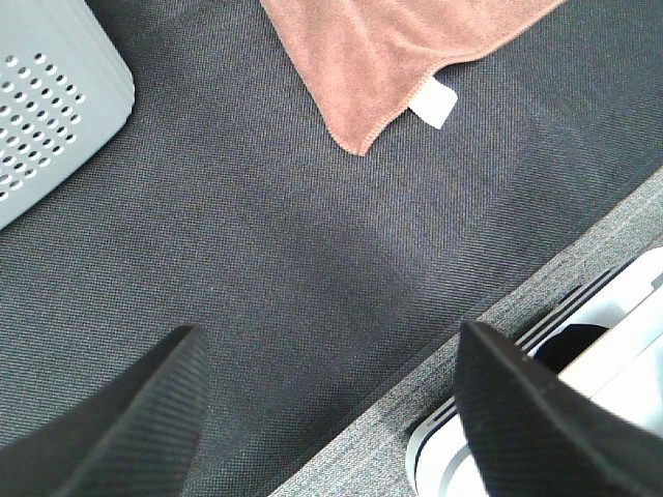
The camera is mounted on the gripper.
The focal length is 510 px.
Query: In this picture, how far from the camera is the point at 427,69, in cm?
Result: It's 34.4 cm away.
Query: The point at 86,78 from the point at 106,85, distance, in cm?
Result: I'd say 1.8 cm.
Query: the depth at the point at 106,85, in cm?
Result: About 30.6 cm.
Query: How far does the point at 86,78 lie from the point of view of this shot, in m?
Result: I'd estimate 0.288 m.
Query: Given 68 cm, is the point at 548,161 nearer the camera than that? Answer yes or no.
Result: Yes
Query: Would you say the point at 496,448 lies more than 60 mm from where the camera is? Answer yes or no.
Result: Yes
